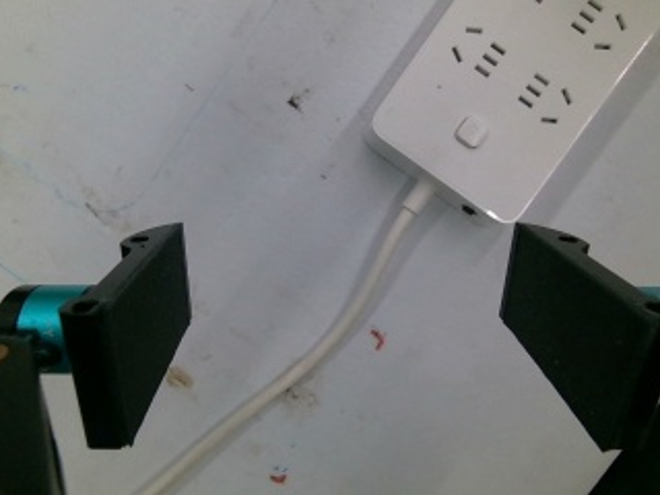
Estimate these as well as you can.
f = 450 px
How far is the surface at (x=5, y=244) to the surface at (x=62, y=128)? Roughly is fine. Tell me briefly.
7 cm
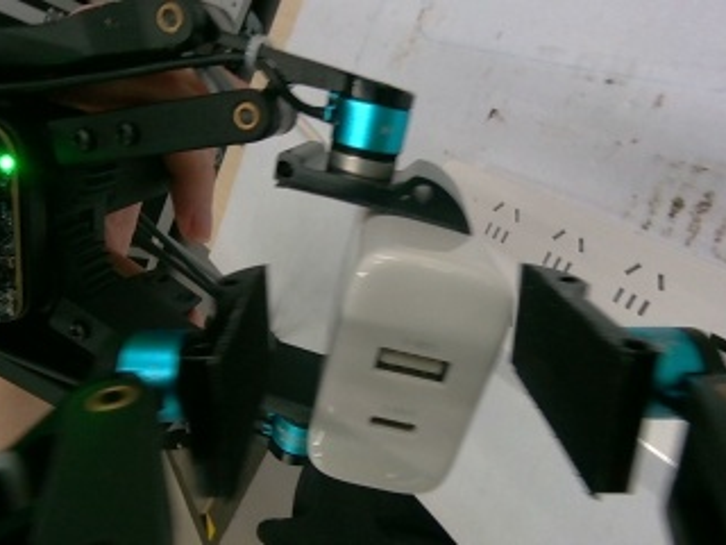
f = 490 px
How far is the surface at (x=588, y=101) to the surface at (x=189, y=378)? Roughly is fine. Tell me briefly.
29 cm
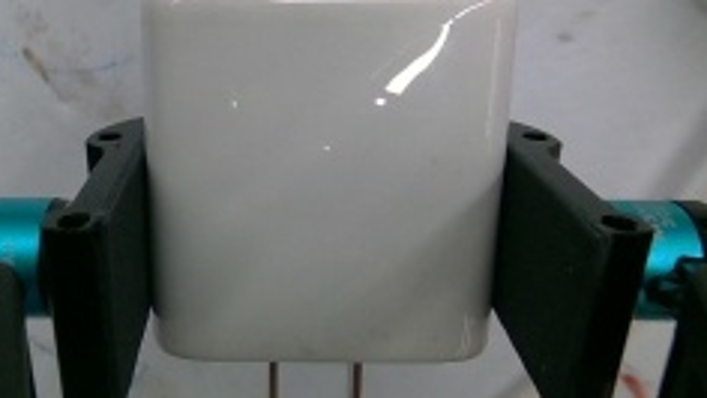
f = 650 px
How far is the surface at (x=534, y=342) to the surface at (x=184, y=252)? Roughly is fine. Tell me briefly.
5 cm
